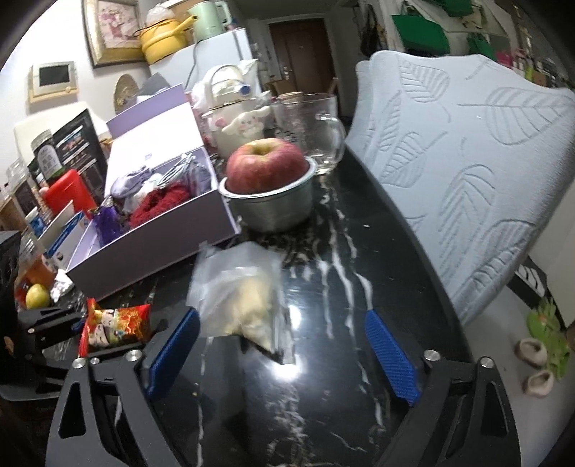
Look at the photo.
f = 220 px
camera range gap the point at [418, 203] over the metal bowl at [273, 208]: 94 mm
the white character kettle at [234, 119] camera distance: 332 mm
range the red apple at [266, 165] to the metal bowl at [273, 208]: 38 mm
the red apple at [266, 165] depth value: 173 mm
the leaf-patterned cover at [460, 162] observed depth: 202 mm
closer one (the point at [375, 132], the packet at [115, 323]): the packet at [115, 323]
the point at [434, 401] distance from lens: 43 mm
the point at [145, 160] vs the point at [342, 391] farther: the point at [145, 160]
